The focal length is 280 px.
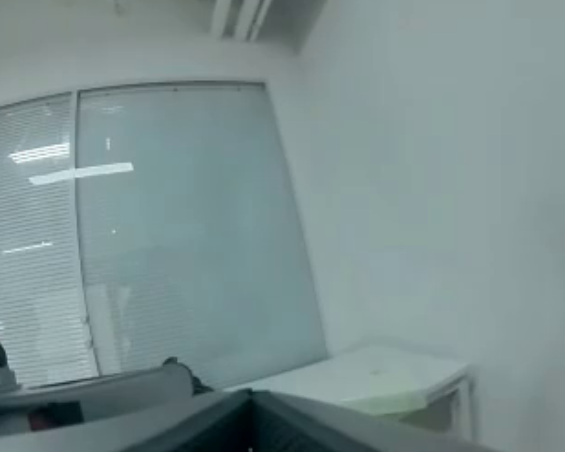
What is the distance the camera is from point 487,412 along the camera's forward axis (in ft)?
2.563

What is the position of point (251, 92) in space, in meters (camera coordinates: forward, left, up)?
(1.521, 0.169, 0.775)

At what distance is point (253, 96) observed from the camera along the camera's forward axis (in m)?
1.518

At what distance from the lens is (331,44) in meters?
1.383

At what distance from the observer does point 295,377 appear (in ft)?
3.210

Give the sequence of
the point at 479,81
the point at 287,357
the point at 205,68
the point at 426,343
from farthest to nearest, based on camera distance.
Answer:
1. the point at 205,68
2. the point at 287,357
3. the point at 426,343
4. the point at 479,81

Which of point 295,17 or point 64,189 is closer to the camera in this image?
point 64,189

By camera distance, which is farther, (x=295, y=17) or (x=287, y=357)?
(x=295, y=17)

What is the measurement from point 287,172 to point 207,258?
2.058 ft

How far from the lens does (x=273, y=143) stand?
4.873 feet

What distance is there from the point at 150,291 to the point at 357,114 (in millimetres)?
1282

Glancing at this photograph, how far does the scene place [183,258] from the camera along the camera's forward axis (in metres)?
1.173

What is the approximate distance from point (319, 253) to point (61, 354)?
1305 millimetres

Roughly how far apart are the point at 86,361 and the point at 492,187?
1.653 metres

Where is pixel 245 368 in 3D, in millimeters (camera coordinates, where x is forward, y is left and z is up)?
(1152, 161, -653)

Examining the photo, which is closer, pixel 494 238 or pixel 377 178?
pixel 494 238

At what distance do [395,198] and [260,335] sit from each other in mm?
873

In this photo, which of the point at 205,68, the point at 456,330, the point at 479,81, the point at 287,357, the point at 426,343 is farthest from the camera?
the point at 205,68

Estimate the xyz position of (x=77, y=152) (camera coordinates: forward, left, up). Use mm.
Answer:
(1100, 963, 371)

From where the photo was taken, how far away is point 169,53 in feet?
4.533

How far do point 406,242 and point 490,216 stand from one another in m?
0.393

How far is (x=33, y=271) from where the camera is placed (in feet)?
2.978

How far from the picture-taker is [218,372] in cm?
110.4
